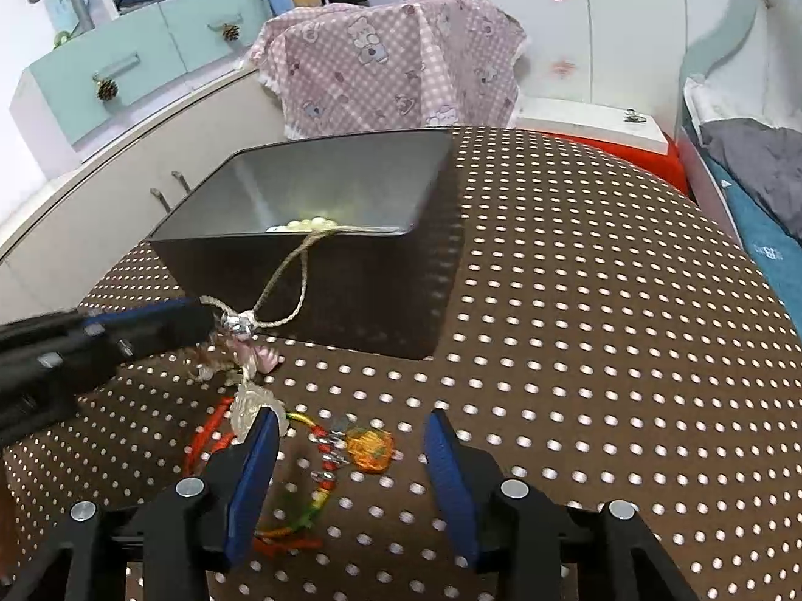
- How far should the jaws open to grab the orange charm located at (368, 446)?
- ~1.8cm
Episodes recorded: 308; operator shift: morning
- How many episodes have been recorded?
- A total of 308 episodes have been recorded.
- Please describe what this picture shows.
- A gripper is positioned above a brown tablecloth with white dots, on which colourful stringed ornaments lie near an open dark box, with a pink checked cloth and pale cabinets in the background.
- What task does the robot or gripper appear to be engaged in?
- Handling beaded jewellery beside a box
- Which lies at a shorter distance from the camera: the pink checked cloth located at (400, 61) or the orange charm located at (368, 446)?
- the orange charm
